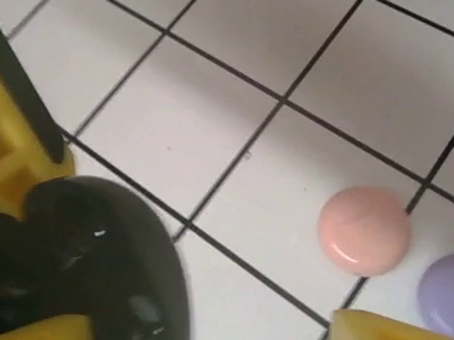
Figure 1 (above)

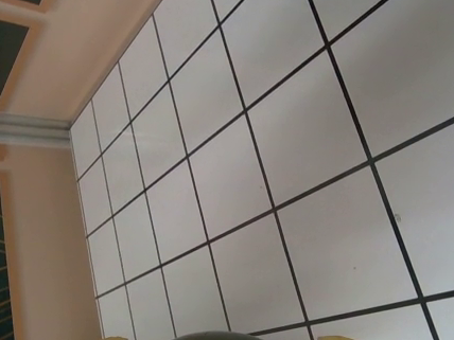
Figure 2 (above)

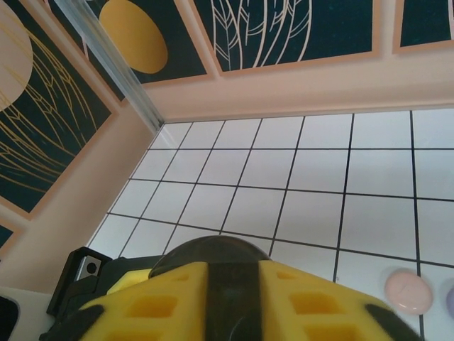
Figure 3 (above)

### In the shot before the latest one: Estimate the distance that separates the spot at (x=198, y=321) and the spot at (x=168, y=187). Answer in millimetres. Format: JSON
{"result_mm": 159}

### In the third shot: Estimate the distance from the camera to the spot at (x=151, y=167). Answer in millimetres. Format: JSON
{"result_mm": 703}

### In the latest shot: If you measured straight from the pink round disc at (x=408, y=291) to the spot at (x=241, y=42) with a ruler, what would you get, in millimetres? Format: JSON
{"result_mm": 510}

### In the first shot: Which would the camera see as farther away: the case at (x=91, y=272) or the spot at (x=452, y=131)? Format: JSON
{"result": "spot at (x=452, y=131)"}

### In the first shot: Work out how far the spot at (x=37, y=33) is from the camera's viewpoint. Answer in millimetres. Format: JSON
{"result_mm": 405}

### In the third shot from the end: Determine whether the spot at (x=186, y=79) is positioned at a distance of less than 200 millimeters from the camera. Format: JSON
{"result": false}

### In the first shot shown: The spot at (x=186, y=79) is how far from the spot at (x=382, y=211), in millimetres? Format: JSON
{"result_mm": 154}

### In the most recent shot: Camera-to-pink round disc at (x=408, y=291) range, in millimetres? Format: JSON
{"result_mm": 334}

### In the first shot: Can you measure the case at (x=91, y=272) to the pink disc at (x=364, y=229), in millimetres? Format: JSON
{"result_mm": 229}

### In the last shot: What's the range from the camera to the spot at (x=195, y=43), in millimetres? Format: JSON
{"result_mm": 609}

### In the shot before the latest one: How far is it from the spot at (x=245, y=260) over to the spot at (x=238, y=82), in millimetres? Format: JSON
{"result_mm": 170}

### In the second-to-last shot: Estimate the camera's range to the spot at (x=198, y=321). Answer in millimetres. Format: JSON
{"result_mm": 446}

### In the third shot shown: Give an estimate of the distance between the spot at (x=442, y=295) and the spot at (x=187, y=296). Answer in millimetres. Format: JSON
{"result_mm": 396}

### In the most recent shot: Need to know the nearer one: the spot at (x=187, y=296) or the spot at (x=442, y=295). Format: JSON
{"result": "spot at (x=187, y=296)"}

